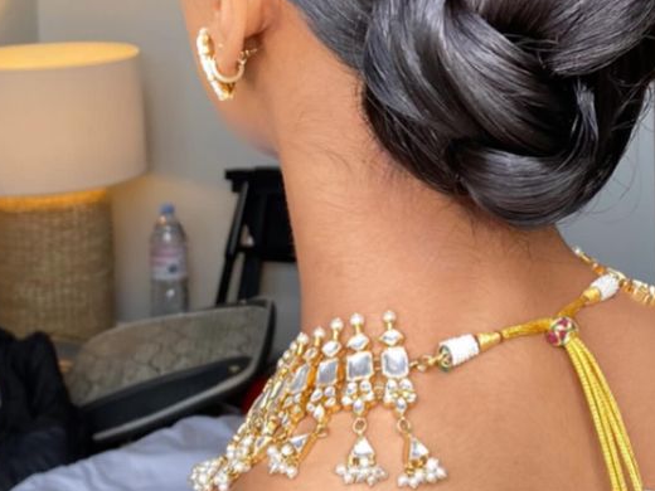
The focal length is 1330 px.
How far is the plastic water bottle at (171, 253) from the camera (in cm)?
302.1
